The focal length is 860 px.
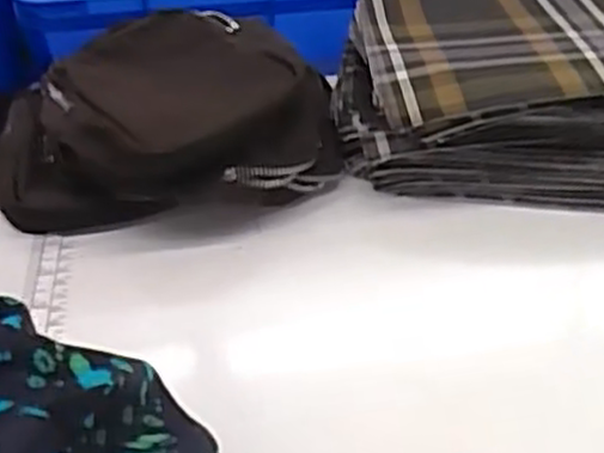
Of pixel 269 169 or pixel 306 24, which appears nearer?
pixel 269 169

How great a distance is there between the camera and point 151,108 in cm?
47.2

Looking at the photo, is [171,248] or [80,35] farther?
[80,35]

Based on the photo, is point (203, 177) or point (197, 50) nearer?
point (203, 177)

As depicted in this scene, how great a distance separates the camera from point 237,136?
46.2 centimetres

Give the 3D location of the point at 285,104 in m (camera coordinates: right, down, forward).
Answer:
(-0.009, -0.068, 0.477)

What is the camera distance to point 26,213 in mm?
474

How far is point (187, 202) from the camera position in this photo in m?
0.473

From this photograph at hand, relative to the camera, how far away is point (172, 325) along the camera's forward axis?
0.451 m

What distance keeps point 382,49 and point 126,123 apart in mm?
155

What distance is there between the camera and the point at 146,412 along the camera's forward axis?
1.086ft

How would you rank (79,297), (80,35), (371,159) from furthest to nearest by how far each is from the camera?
(80,35) > (371,159) > (79,297)

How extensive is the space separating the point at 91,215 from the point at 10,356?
0.180 metres

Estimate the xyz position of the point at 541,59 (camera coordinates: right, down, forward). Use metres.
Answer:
(0.139, -0.098, 0.487)

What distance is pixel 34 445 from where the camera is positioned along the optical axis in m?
0.263

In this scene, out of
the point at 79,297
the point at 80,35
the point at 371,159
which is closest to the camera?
the point at 79,297

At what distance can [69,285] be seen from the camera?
451 millimetres

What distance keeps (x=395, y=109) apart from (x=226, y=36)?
0.123 meters

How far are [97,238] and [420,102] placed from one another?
19.0cm

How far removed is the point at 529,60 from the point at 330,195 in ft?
0.459

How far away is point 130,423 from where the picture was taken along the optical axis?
32.2cm

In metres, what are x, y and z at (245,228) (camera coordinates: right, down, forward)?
(-0.030, 0.001, 0.483)

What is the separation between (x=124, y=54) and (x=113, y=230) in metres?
0.121
